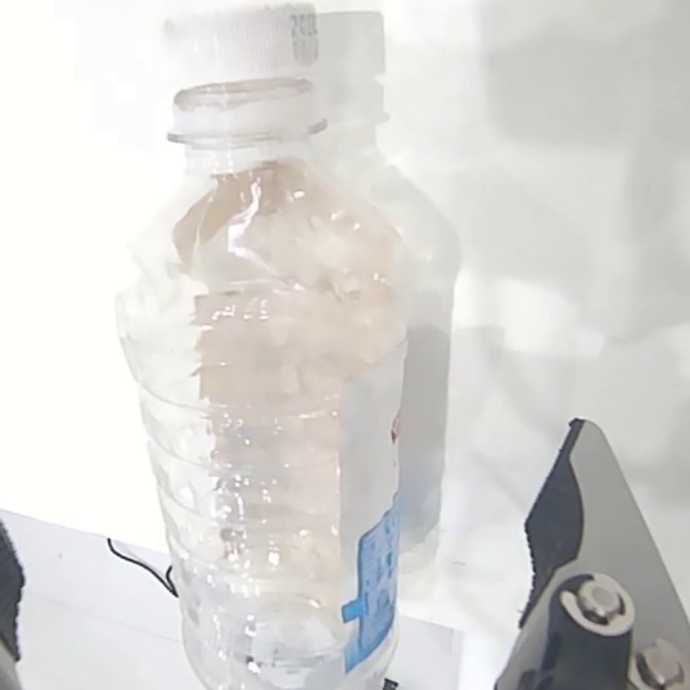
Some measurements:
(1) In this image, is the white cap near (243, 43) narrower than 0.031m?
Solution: Yep.
